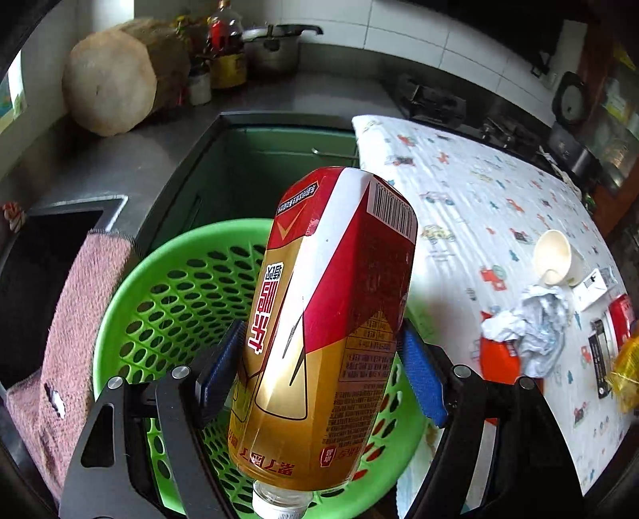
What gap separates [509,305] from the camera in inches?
8.36

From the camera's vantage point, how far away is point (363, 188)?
0.318 feet

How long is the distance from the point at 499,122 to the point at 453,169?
688 mm

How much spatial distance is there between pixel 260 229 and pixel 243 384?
0.516 feet

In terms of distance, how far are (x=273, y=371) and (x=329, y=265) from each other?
0.141 feet

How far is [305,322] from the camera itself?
82 millimetres

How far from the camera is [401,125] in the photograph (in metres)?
0.437

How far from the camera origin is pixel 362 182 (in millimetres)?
98

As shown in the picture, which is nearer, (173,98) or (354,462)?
(354,462)

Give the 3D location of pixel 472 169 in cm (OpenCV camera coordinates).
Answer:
(28.0, -16.4, 37.5)

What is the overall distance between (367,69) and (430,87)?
29.0 cm

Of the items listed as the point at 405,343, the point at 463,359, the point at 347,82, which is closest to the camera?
the point at 405,343

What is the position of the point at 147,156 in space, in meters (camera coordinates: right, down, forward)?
(-0.314, -0.183, 0.334)

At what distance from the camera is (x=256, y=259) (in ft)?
0.805

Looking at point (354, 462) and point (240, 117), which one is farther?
point (240, 117)

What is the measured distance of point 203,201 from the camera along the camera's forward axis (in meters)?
0.438

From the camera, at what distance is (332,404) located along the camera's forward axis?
76 millimetres

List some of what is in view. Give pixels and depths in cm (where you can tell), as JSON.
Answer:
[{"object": "fuzzy pink towel", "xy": [76, 319]}, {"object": "green basket", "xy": [159, 303], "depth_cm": 20.3}]
